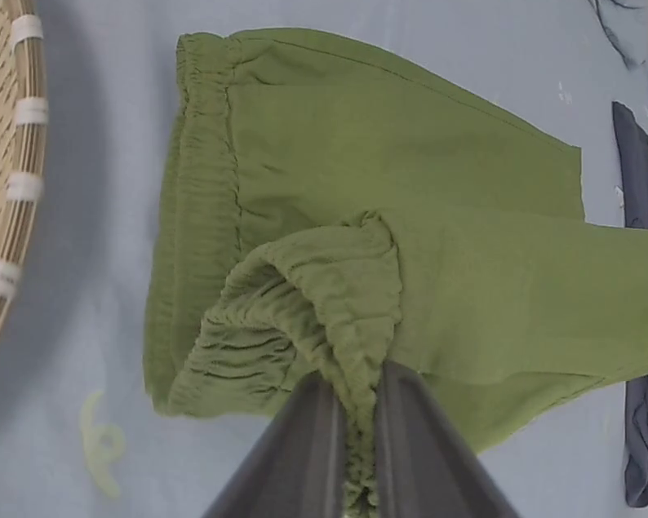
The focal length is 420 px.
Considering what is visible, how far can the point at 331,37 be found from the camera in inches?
9.84

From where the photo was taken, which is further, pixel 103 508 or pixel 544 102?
pixel 544 102

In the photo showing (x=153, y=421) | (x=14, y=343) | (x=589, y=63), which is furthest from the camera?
(x=589, y=63)

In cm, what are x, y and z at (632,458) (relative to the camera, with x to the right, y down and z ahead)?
(47.6, 34.6, 56.4)

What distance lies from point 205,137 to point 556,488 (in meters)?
0.51

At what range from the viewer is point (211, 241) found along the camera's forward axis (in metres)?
0.20

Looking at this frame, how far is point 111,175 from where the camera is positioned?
0.19 metres

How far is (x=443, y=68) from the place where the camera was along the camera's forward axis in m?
0.34

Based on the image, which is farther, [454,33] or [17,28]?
[454,33]

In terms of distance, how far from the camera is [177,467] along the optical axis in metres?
0.21

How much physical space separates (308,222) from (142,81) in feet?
0.38

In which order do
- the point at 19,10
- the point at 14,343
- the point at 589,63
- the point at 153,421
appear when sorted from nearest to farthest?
1. the point at 19,10
2. the point at 14,343
3. the point at 153,421
4. the point at 589,63

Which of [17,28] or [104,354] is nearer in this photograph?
[17,28]

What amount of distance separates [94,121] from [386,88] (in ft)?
0.63

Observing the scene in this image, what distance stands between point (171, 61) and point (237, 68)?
38 millimetres

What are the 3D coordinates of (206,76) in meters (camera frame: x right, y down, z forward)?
(-0.063, -0.092, 0.201)

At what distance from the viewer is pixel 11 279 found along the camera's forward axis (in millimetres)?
120

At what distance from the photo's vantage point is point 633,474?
21.89 inches

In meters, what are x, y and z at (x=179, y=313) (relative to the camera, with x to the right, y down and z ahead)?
(-0.062, 0.025, 0.182)

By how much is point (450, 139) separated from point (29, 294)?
0.30m

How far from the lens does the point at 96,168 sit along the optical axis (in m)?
0.19

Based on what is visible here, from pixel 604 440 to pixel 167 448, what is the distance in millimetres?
576

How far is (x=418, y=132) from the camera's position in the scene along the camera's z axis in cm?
29.8
